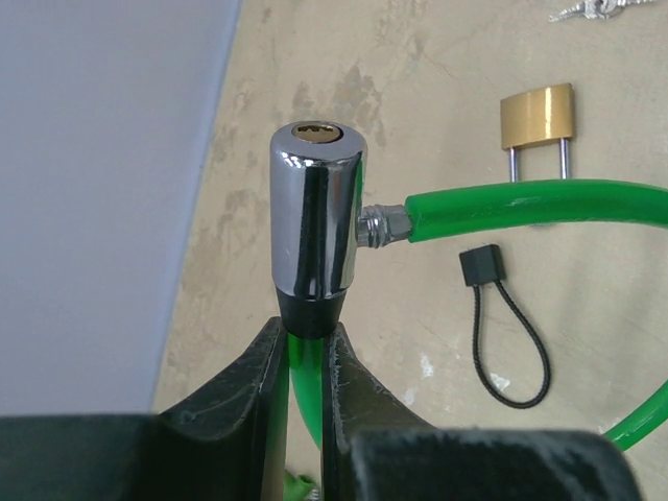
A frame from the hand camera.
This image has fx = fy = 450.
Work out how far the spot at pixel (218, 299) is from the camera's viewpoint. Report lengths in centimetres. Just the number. 65.3
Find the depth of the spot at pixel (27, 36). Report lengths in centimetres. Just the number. 54.2
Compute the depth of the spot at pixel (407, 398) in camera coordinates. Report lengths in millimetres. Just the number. 440
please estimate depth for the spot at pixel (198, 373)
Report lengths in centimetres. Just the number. 66.8
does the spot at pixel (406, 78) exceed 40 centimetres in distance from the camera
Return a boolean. true
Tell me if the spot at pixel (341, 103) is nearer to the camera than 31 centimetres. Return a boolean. false
